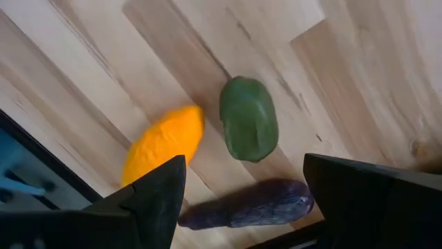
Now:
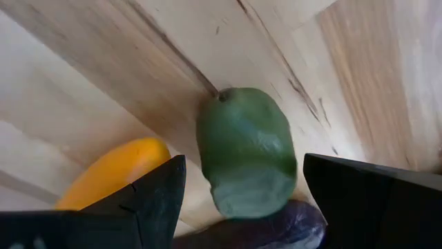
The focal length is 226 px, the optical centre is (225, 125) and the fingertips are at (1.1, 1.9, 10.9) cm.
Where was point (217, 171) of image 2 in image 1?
[228, 118]
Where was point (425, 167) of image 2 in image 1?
[405, 164]
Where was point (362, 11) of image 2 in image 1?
[318, 41]
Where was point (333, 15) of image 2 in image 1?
[301, 43]
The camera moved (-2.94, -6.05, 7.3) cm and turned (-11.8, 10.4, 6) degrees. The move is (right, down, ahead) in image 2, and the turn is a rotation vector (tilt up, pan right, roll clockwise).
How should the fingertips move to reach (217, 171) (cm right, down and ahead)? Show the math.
Same point in image 1: (228, 118)
Lens distortion: small
Corrected for the turn = (228, 118) rotated by (11.8, -10.4, -6) degrees = (183, 72)
Shift in y = 72 - 171 = -99 px
Pixels from centre = 72 - 125 = -53 px
Depth = (focal length · move down - pixels from centre · move ahead) / shift = (226 · (-6.05) - (-53) · 7.3) / (-99) = (-1367.3 - (-386.9)) / (-99) = -980.4 / (-99) = 9.9 cm
Right of the camera = (x - centre x) · depth / focal length = (217 - 225) · 9.9 / 226 = -0.4 cm
Down from the camera = (y - centre y) · depth / focal length = (171 - 125) · 9.9 / 226 = 2.0 cm
From the fingertips = (right, down, depth) - fingertips = (-0.4, 2.0, 9.9) - (1.1, 1.9, 10.9) = (-1.5, 0.1, -1.0) cm
Between the fingers? yes
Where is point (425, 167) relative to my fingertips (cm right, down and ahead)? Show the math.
Same point in image 1: (405, 164)
Lens distortion: small
Corrected for the turn = (405, 164) rotated by (11.8, -10.4, -6) degrees = (345, 101)
Shift in x = 345 - 425 = -80 px
Pixels from centre = 345 - 225 = 120 px
Depth = (focal length · move right - pixels from centre · move ahead) / shift = (226 · (-2.94) - 120 · 7.3) / (-80) = (-664.44 - 876) / (-80) = -1540.44 / (-80) = 19.3 cm
Right of the camera ≈ 17.3 cm
Down from the camera ≈ 3.7 cm
From the fingertips = (right, down, depth) - fingertips = (17.3, 3.7, 19.3) - (1.1, 1.9, 10.9) = (16.2, 1.8, 8.4) cm
Between the fingers? no
